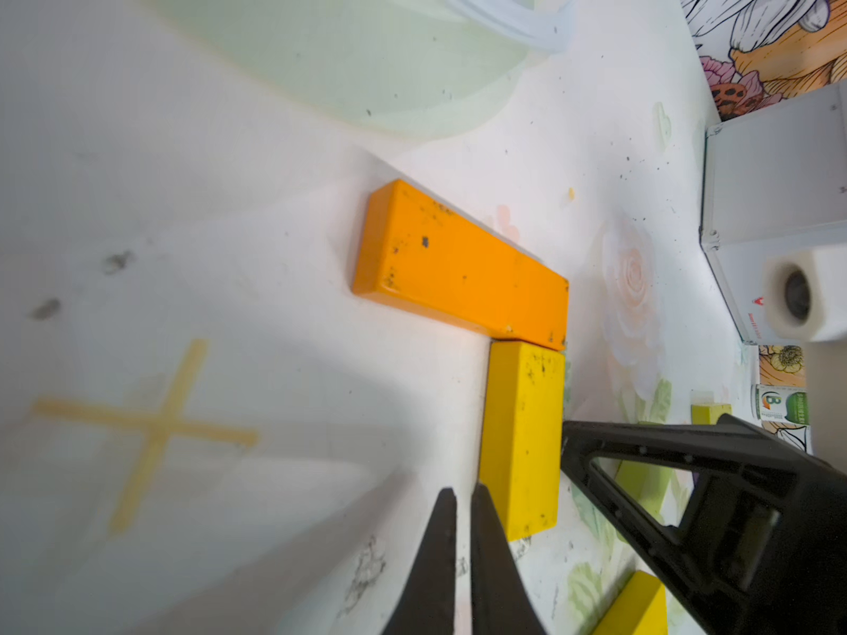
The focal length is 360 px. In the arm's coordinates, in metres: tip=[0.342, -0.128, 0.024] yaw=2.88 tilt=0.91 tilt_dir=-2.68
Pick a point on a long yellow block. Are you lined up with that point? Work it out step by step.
Long yellow block: pixel (646, 593)
Going straight down, the gripper lands at: (428, 489)
Gap right in the image ≈ 0.140 m
Gap up in the image ≈ -0.086 m
Image right, in the arm's axes = (cos(yaw), sin(yaw)) = (cos(2.88), sin(2.88)) = (-0.966, 0.259)
Image up, in the arm's axes = (-sin(yaw), cos(yaw)) = (-0.259, -0.966)
Move = gap right × image right + gap up × image up = 0.140 × (-0.966, 0.259) + (-0.086) × (-0.259, -0.966) = (-0.113, 0.119) m
Target = tip + move = (0.342, -0.128) + (-0.113, 0.119) = (0.229, -0.009) m
Length of the move = √((-0.113)² + 0.119²) = 0.164 m
Lined up (within 0.02 m)? 0.164 ≥ 0.02, so no
